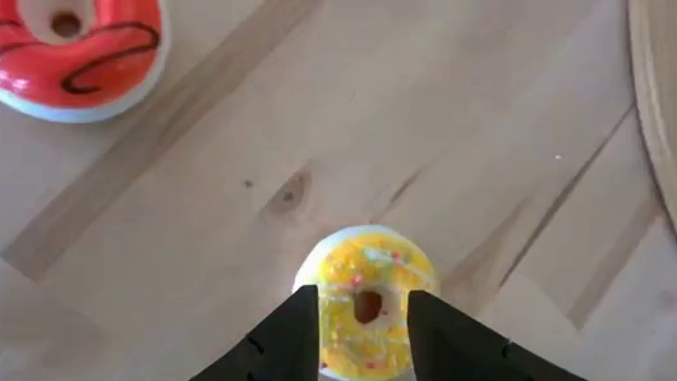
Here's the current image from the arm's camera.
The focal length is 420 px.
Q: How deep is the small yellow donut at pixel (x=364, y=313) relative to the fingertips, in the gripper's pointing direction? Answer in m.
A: 0.025
